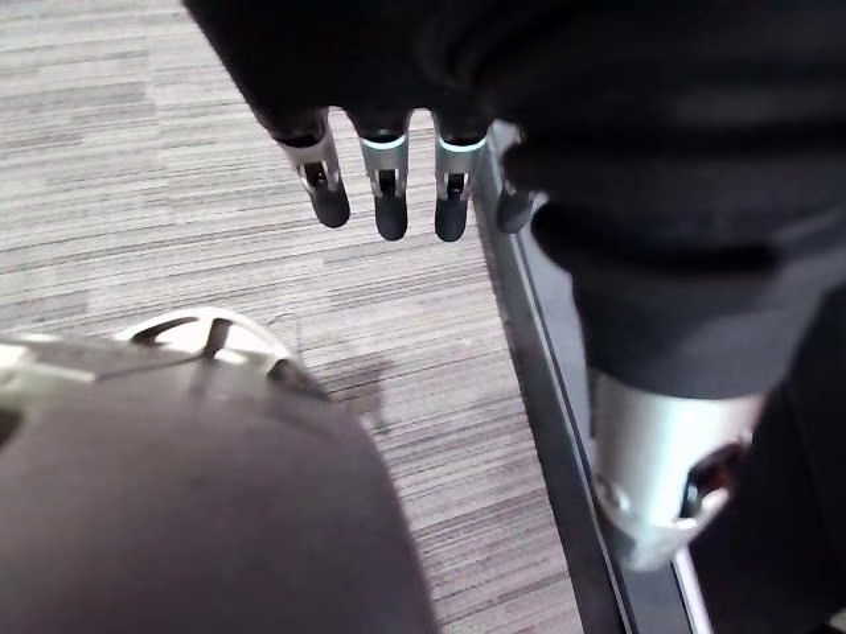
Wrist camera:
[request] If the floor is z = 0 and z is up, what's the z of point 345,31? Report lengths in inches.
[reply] 21
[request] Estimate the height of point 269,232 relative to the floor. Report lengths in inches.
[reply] 0
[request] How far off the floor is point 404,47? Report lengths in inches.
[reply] 21
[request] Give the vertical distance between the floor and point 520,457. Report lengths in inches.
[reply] 0
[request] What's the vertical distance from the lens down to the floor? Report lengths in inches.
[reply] 23
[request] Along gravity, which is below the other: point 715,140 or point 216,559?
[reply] point 216,559
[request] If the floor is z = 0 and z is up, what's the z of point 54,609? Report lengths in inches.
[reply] 19
